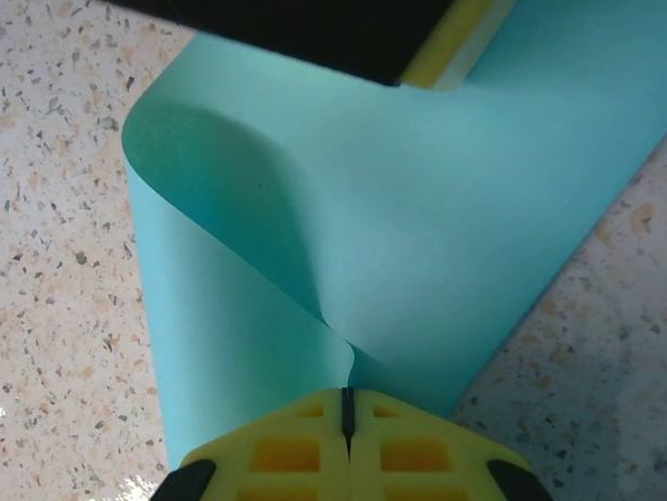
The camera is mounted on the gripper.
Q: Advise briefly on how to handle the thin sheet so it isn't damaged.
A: Grip it gently and avoid creasing it.
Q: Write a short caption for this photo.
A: Yellow gripper folding turquoise paper
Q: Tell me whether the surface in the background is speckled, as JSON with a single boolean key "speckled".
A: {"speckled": true}
Q: Please report the distance between the lens and the paper at pixel [431, 236]. Roughly is fine. Reply in plain English.
A: Around 9 cm.
Q: Report the depth value at the surface at [329, 354]. Roughly is fine. Reply in plain English.
A: It's roughly 10 cm from the lens.
Q: Could you estimate how far the surface at [349, 121] is from the camera? Roughly is fine. Reply in plain English.
A: 9 cm from the camera.
